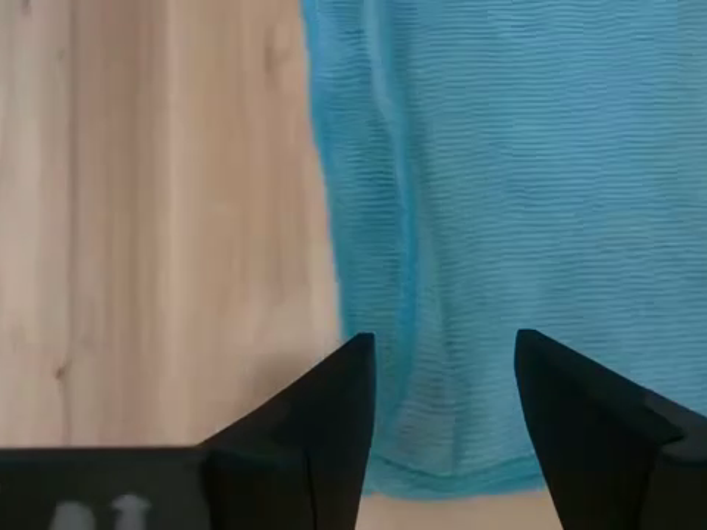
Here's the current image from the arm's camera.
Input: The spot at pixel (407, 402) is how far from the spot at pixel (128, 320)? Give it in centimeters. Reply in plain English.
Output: The direct distance between the spot at pixel (128, 320) and the spot at pixel (407, 402) works out to 8.8 centimeters.
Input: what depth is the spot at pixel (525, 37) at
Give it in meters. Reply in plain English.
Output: Seen from the camera, the spot at pixel (525, 37) lies at a depth of 0.148 meters.
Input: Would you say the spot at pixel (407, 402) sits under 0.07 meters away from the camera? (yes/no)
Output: No
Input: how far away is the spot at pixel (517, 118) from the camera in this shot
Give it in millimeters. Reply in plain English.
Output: The spot at pixel (517, 118) has a depth from the camera of 145 millimeters.
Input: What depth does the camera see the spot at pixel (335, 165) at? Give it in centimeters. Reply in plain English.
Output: The spot at pixel (335, 165) lies at roughly 15.0 centimeters from the camera.
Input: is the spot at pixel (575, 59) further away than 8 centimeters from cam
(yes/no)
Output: Yes
